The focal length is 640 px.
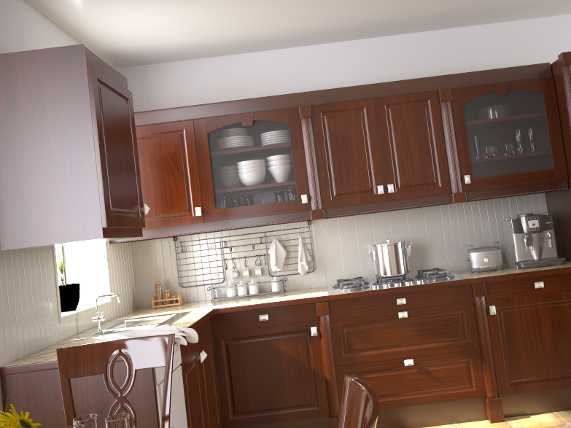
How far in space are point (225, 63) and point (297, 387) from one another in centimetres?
217

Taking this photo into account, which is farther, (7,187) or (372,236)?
(372,236)

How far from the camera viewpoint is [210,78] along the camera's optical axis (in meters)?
4.39

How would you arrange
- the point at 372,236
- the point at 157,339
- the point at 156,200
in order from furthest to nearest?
the point at 372,236, the point at 156,200, the point at 157,339

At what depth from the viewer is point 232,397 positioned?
3.76 metres

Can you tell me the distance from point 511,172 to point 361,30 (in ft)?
4.34

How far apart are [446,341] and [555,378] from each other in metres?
0.65

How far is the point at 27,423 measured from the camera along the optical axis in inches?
38.3

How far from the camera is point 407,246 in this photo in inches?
169

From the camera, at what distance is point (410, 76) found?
170 inches

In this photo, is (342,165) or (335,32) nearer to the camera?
(342,165)

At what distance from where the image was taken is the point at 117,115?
112 inches

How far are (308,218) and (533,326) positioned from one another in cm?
143

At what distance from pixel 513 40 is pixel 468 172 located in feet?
3.71

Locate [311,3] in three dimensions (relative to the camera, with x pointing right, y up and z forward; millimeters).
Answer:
(146, 1173, 3537)

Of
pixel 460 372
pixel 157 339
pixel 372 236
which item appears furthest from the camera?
pixel 372 236

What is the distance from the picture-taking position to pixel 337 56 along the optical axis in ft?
14.2

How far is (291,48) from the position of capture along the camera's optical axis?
4360mm

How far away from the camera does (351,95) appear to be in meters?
3.88

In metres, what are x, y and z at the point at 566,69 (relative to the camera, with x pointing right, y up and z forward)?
(1.62, 0.83, 3.61)

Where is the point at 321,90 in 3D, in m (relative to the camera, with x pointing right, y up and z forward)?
(0.22, 0.75, 3.89)

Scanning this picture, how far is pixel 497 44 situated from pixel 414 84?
0.86m
